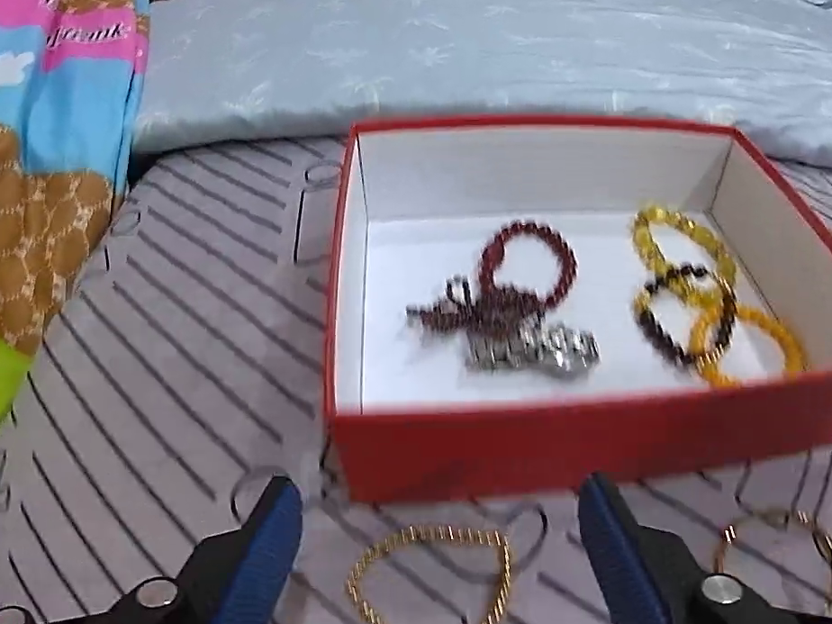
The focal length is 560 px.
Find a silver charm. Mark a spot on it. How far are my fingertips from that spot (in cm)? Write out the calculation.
Where the fingertips would meet: pixel (435, 480), depth: about 13.1 cm
Silver charm: pixel (558, 350), depth: about 23.6 cm
Ahead = object depth - fingertip depth = 23.6 - 13.1 = 10.5 cm
Right of the fingertips: about 5.3 cm
Down from the fingertips: about -2.9 cm
Total distance = sqrt(ahead^2 + right^2 + down^2) = sqrt(10.5^2 + 5.3^2 + (-2.9)^2) = 12.1 cm
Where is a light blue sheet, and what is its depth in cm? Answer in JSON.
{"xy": [447, 17], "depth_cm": 47.9}
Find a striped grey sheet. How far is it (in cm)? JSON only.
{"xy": [173, 387], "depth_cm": 23.7}
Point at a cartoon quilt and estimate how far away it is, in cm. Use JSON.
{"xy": [13, 41], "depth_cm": 32.5}
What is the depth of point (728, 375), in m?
0.24
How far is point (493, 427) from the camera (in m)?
0.16
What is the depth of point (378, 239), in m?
0.31
